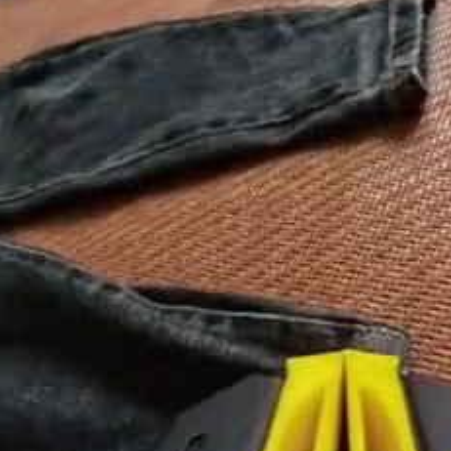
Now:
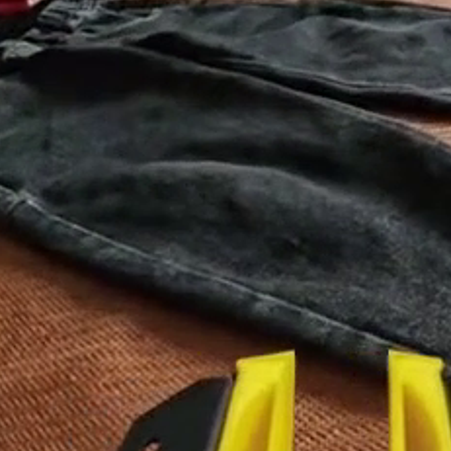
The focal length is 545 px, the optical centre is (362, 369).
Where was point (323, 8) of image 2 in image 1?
[12, 80]
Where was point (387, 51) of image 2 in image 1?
[57, 126]
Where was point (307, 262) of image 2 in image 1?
out of view
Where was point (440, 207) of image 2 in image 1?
[81, 365]
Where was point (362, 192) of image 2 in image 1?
[17, 364]
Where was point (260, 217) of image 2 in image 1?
out of view
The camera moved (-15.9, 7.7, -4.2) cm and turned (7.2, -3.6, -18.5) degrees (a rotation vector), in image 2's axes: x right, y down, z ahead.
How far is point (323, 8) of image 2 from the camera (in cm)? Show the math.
In image 1: (12, 80)
Lens distortion: too large to triangulate
Depth by eye ≈ 49.0 cm
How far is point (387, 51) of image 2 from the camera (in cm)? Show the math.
In image 1: (57, 126)
Lens distortion: too large to triangulate
Depth by eye ≈ 41.5 cm
